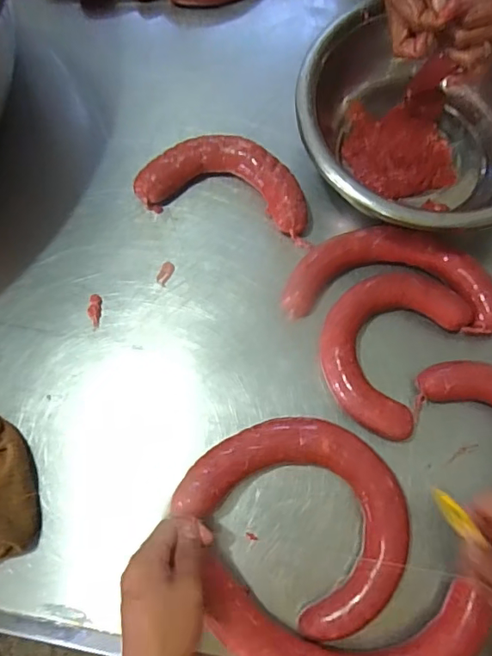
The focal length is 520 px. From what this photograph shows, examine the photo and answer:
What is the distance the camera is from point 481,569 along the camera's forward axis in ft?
1.399

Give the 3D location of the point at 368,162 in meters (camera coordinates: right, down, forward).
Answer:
(0.146, -0.197, 0.618)

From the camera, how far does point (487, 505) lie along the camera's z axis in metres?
0.460

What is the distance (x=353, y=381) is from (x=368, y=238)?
0.544ft

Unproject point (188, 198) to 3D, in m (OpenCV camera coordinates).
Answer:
(-0.069, -0.157, 0.631)

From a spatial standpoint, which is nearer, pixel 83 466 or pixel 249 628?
pixel 249 628

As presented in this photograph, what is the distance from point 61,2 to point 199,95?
0.871ft

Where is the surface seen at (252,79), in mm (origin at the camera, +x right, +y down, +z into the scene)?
(8, -324, 679)

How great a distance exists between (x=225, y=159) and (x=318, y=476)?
1.225 feet

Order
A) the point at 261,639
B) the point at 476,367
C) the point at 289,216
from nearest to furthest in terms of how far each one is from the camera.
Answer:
the point at 261,639
the point at 476,367
the point at 289,216

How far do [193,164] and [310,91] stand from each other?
0.509 ft

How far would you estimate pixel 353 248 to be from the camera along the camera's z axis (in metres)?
0.576

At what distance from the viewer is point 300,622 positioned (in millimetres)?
492

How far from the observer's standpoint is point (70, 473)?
55.5 centimetres

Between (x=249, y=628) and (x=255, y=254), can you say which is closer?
(x=249, y=628)

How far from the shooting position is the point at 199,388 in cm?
58.5

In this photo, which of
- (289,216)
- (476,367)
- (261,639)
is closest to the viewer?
(261,639)

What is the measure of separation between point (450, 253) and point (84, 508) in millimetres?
479

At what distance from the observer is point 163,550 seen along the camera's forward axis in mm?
439

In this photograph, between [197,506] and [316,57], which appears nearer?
[197,506]

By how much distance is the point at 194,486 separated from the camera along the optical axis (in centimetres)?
48.8

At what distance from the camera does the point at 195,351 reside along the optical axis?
59.3 cm

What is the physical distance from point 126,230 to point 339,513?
0.399 m
